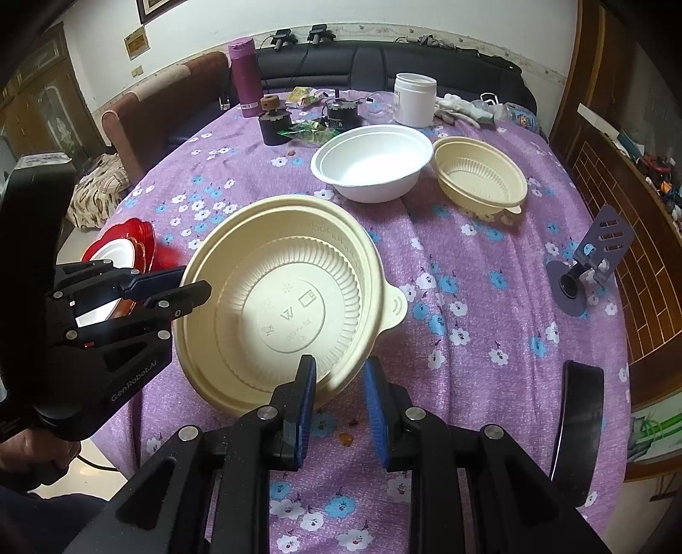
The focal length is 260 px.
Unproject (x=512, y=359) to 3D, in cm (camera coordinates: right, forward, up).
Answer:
(17.1, 20.8, -6.3)

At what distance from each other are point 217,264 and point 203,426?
14.3 centimetres

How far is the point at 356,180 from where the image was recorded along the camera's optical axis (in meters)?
0.339

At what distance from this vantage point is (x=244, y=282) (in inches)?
7.56

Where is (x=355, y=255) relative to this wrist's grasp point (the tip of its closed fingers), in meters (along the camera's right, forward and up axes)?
(0.010, 0.023, 0.059)

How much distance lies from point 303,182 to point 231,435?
35.3 centimetres

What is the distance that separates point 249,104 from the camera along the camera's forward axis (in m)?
0.501

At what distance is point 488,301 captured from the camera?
0.243 metres

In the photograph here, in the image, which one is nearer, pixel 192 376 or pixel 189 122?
pixel 192 376

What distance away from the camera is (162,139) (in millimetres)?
1066

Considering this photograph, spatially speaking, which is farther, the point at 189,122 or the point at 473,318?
the point at 189,122

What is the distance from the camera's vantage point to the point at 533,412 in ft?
0.578

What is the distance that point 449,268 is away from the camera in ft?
0.875

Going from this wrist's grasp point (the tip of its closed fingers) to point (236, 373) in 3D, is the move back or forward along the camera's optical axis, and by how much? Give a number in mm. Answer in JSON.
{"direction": "forward", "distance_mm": 35}

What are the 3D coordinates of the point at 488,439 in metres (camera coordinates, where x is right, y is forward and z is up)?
(0.046, 0.061, -0.044)

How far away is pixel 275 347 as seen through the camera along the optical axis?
0.569 feet

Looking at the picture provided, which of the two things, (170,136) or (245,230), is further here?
(170,136)

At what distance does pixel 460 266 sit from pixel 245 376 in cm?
24.0

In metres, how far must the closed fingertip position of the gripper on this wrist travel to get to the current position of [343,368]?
0.008

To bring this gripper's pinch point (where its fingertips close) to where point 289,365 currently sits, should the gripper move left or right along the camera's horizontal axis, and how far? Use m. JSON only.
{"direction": "left", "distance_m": 0.032}

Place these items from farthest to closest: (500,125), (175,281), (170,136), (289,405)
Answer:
(170,136) > (500,125) > (175,281) > (289,405)

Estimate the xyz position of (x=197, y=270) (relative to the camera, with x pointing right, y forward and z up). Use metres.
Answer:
(-0.103, 0.175, 0.018)

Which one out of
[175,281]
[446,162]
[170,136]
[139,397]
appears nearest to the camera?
[175,281]

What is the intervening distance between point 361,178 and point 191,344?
299mm

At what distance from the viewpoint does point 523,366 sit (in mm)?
203

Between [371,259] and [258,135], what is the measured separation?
48.8 centimetres

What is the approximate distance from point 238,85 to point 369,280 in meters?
0.653
